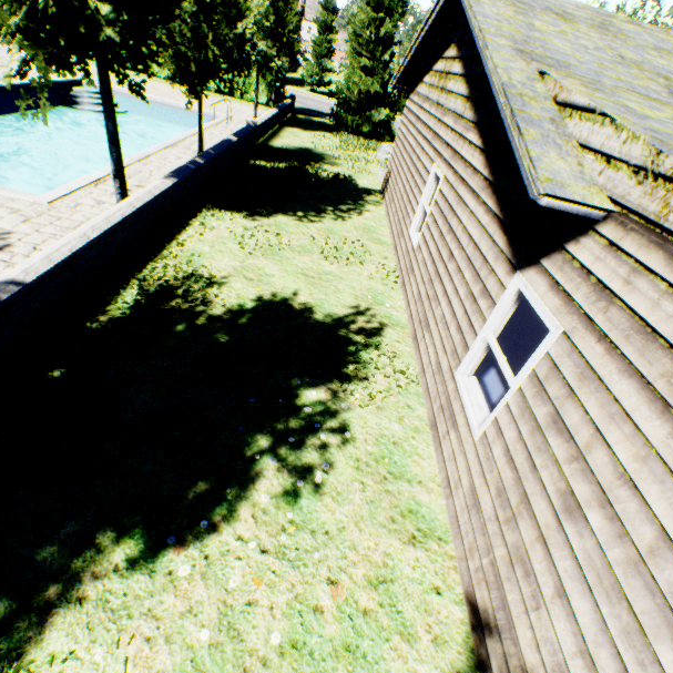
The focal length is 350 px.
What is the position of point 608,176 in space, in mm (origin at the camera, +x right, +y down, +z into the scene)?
(2110, -1242, 2776)

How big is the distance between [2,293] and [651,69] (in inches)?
375

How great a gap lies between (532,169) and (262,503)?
13.4ft

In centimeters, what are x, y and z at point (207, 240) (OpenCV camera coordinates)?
(-298, -223, 817)

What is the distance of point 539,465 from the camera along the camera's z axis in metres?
2.96

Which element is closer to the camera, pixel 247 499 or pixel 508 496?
pixel 508 496

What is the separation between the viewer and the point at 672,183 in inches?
88.6

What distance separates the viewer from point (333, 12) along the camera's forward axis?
35275 mm

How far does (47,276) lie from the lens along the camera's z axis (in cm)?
493

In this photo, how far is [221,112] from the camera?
1990 centimetres

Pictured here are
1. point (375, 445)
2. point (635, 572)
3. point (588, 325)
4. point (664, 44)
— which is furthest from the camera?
point (664, 44)

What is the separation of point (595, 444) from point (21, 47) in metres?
9.27

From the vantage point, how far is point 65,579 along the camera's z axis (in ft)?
9.89

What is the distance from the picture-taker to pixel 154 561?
10.7 feet

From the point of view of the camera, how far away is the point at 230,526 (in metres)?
3.63

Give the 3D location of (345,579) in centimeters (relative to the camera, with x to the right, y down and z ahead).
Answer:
(9, 239, 350)

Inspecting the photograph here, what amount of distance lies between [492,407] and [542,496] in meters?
3.20

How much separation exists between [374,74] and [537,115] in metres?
22.3

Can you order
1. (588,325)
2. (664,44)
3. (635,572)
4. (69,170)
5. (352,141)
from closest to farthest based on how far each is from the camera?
(635,572), (588,325), (664,44), (69,170), (352,141)

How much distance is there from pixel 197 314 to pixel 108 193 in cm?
544

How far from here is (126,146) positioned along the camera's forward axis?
55.8 feet

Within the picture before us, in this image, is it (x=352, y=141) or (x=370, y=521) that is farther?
(x=352, y=141)

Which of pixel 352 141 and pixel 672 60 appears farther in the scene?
pixel 352 141
